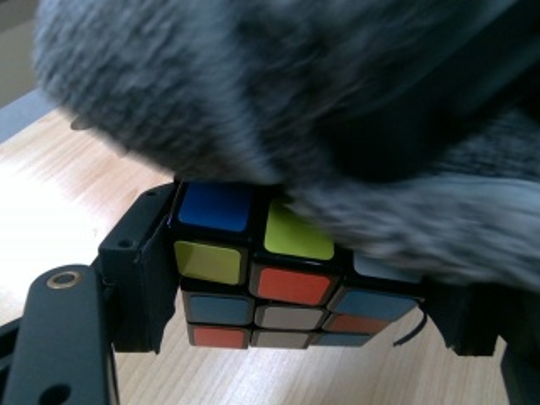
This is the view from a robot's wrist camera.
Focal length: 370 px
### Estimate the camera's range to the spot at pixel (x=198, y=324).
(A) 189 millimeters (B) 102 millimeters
B

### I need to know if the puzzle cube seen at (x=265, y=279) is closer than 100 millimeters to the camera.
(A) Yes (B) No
A

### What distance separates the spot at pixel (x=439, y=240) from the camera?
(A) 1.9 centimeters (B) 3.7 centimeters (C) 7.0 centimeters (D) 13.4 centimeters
C

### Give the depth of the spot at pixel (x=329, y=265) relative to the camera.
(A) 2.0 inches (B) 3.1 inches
B

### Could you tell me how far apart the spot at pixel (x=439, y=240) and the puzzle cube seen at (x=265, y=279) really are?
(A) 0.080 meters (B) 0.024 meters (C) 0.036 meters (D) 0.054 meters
C

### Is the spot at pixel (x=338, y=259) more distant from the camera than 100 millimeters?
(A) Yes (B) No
B

